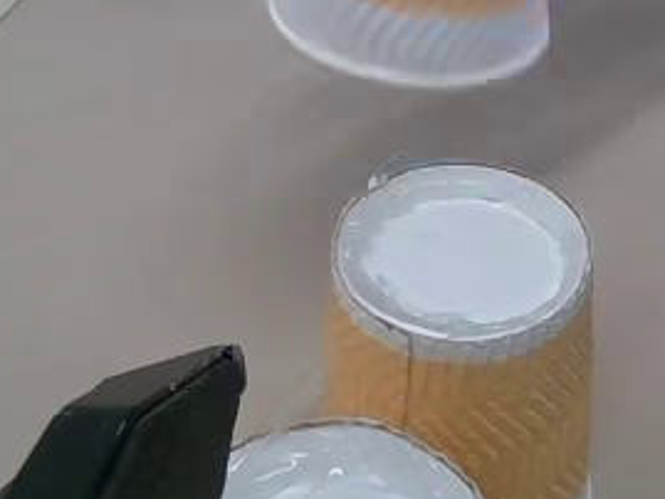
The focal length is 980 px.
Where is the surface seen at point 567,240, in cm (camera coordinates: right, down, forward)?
(4.6, -0.2, 18.6)

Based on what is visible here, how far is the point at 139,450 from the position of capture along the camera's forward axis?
0.253 ft

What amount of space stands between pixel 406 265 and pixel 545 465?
51 mm

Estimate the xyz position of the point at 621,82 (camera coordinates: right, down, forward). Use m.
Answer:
(0.111, -0.064, 0.369)

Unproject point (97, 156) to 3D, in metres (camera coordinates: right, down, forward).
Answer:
(-0.077, -0.031, 0.350)

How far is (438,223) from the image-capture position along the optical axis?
0.627ft

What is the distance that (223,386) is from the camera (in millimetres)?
99

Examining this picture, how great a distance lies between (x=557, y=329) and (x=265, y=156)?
185 millimetres

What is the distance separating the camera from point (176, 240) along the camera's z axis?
31.6 cm

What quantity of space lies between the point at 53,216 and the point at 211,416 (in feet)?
0.810

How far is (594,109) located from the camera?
35.8cm

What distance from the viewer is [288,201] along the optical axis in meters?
0.328

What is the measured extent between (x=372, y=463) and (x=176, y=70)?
0.269 metres

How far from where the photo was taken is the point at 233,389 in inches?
4.05

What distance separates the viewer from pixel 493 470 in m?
0.188

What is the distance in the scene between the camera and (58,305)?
29.9 centimetres

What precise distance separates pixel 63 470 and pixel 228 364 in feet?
0.094
